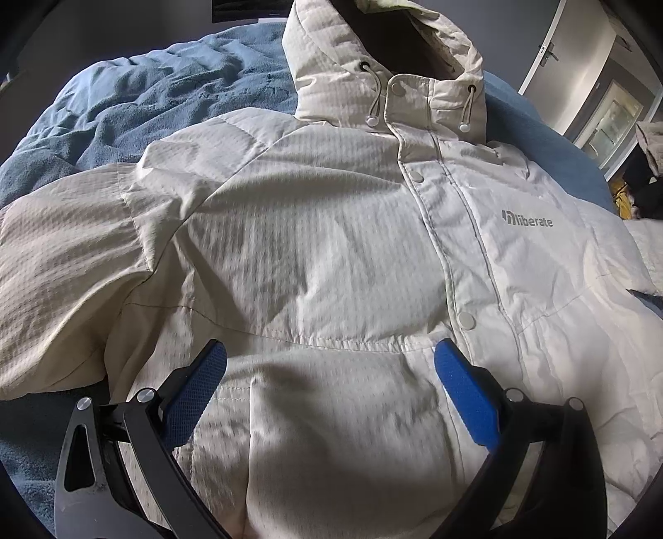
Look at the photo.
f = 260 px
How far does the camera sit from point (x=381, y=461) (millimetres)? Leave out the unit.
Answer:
92
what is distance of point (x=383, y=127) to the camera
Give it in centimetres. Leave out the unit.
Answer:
24.9
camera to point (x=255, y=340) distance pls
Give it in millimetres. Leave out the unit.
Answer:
140
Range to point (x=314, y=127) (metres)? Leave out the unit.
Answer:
0.224
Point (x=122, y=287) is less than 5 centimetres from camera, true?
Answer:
nope
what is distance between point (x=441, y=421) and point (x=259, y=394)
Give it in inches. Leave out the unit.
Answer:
3.9
